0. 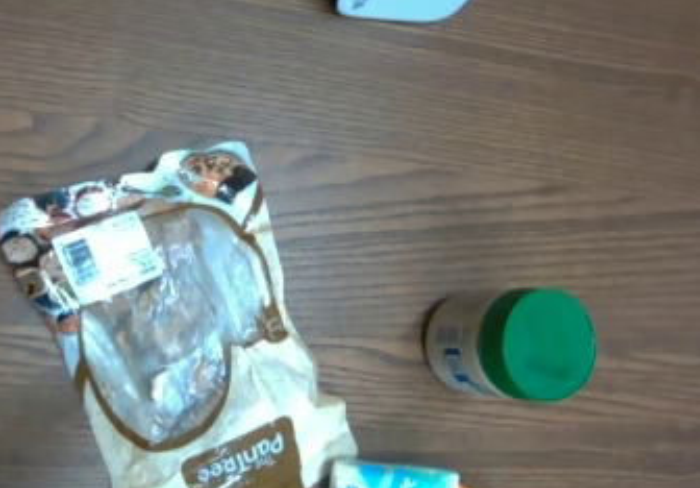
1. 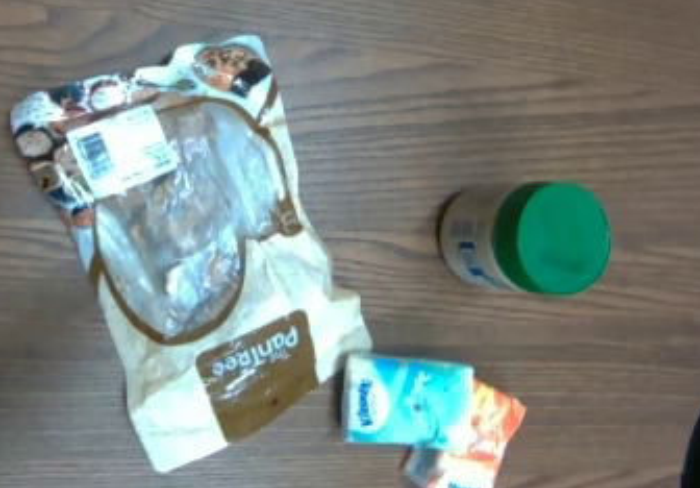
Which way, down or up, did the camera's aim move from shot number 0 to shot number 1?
down
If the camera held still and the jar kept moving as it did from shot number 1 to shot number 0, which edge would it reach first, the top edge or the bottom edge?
the bottom edge
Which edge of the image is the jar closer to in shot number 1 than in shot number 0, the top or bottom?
top
